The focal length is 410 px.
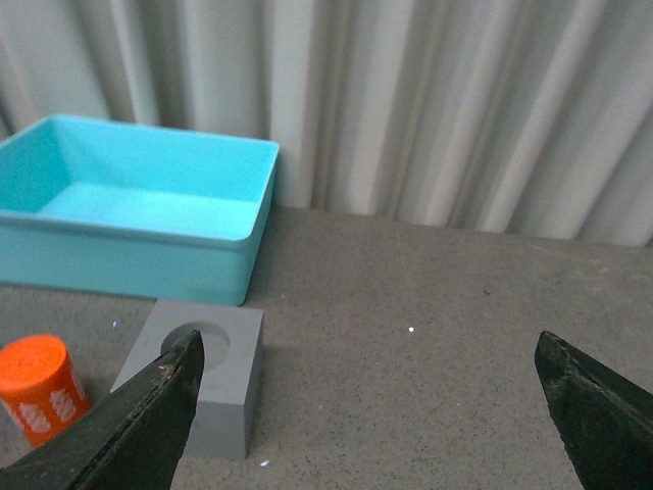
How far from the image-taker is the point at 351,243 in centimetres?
56.9

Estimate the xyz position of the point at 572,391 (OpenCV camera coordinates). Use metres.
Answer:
(0.052, 0.030, 0.085)

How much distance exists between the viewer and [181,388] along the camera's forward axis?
8.5 cm

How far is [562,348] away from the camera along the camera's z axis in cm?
8.9

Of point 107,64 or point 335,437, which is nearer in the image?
point 335,437

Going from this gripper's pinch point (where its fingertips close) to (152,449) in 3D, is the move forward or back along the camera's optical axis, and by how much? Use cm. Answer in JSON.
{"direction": "back", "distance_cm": 2.5}

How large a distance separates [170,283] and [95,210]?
226 millimetres

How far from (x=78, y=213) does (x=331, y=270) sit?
0.350m

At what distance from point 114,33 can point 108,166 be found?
18.0 cm

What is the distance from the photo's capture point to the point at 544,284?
1.792 ft

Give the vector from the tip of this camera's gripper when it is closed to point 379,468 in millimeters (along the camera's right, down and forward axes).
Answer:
(34, 151, 221)

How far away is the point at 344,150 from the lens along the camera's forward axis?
61.1 cm

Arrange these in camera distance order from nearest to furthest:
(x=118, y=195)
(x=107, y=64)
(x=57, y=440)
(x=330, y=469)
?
(x=57, y=440) → (x=330, y=469) → (x=107, y=64) → (x=118, y=195)

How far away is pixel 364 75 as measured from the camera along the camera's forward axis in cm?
53.6

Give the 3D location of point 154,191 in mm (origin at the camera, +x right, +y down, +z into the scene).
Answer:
(-259, -88, 608)

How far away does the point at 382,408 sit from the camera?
1.194ft

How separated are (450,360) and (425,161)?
0.313 meters

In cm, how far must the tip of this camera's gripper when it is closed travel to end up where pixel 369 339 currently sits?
33.9

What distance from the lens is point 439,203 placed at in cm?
62.0

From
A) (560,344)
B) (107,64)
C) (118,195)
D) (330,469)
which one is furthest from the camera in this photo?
(118,195)

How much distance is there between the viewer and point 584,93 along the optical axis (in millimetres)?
550

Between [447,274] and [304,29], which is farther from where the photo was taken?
[447,274]

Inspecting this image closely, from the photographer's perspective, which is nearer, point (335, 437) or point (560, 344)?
point (560, 344)

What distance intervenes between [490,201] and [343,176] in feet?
0.763

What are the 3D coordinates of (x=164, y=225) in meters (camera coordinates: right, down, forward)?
(-0.219, -0.034, 0.547)

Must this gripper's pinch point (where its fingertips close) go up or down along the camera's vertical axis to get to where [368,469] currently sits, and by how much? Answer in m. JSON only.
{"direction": "down", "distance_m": 0.151}

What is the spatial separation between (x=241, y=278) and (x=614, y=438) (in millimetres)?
368
